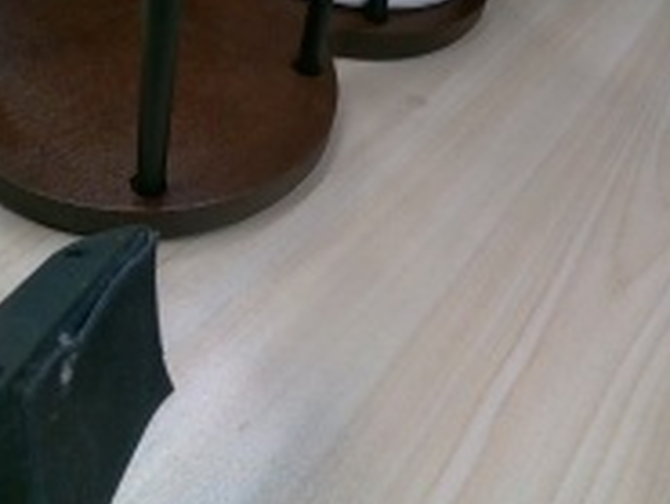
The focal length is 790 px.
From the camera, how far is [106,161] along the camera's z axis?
7.44 inches

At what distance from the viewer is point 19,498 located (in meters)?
0.068

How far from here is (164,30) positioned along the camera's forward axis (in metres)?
0.146

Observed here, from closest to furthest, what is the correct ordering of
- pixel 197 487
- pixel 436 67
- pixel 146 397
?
pixel 146 397 < pixel 197 487 < pixel 436 67

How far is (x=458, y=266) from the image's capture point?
20.5cm

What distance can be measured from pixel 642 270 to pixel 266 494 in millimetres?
123

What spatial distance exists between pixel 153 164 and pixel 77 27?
0.219ft

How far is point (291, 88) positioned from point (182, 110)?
32 millimetres

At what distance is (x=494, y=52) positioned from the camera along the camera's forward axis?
0.269 metres

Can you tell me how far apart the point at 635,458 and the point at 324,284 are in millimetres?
83

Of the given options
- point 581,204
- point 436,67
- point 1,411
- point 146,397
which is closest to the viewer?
point 1,411

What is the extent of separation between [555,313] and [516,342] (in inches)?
0.63

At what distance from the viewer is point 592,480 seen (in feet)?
0.571

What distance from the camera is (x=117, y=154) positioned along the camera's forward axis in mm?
191

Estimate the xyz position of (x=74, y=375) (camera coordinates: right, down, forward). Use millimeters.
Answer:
(-25, 12, 76)

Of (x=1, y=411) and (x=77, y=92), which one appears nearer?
(x=1, y=411)

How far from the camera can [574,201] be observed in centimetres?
22.9

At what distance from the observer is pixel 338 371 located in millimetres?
179

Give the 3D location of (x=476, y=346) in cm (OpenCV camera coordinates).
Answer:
(3.4, 2.3, 19.1)

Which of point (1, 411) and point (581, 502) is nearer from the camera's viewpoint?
point (1, 411)

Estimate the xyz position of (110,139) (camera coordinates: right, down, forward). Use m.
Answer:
(-0.055, -0.028, 0.193)

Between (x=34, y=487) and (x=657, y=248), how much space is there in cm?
19.7

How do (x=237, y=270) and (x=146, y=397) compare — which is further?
(x=237, y=270)
